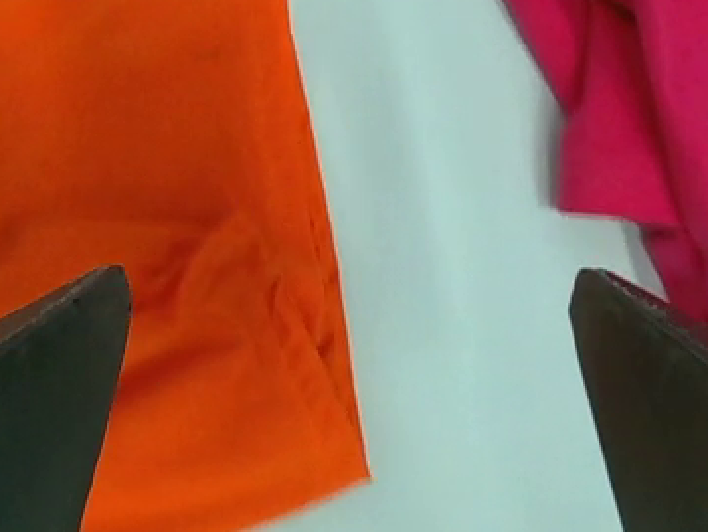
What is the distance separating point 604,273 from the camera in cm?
14.1

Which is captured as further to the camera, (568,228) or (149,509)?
(568,228)

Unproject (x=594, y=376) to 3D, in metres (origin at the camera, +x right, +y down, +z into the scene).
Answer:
(0.044, 0.020, 0.142)

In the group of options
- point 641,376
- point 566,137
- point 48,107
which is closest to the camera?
point 641,376

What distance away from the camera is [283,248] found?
0.270 metres

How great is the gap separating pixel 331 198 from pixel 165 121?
2.55 inches

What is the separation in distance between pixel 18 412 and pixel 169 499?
167 mm

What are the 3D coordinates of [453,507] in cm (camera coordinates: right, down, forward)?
(3.7, 9.0, 29.8)

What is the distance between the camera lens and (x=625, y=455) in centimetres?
12.7

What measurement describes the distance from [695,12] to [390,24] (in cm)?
11.1

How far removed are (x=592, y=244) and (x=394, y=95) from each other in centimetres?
10.2

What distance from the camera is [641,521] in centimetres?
12.1

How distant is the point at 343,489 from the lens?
0.280 meters

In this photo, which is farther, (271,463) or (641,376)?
(271,463)

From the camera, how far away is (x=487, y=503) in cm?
30.2

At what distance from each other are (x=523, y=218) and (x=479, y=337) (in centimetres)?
5.0

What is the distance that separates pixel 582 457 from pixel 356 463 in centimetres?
9.6

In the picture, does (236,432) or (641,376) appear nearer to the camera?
(641,376)

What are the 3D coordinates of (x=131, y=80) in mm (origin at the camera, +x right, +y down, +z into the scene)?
(-74, -62, 254)

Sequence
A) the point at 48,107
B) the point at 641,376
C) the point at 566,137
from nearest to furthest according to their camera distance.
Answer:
the point at 641,376
the point at 48,107
the point at 566,137

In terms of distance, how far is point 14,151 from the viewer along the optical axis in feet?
0.795

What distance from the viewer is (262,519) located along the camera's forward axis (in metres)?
0.272

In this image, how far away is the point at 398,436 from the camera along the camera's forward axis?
0.952ft
